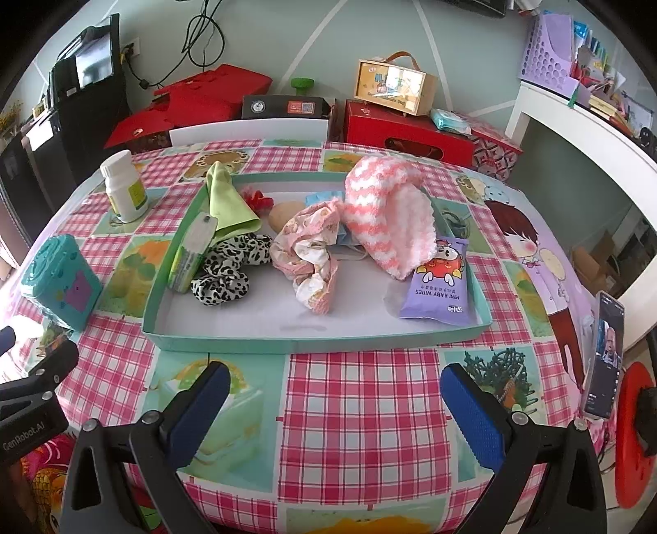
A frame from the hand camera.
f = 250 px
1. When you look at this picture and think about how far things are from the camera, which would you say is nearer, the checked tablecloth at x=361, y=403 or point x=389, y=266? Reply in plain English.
Closer: the checked tablecloth at x=361, y=403
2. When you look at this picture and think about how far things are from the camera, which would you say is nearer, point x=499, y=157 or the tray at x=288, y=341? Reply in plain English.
Closer: the tray at x=288, y=341
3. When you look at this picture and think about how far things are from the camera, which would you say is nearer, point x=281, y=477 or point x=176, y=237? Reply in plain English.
Closer: point x=281, y=477
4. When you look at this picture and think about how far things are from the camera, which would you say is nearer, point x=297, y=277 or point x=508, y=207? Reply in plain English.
Closer: point x=297, y=277
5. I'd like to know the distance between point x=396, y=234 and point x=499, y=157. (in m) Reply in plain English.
It comes to 0.624 m.
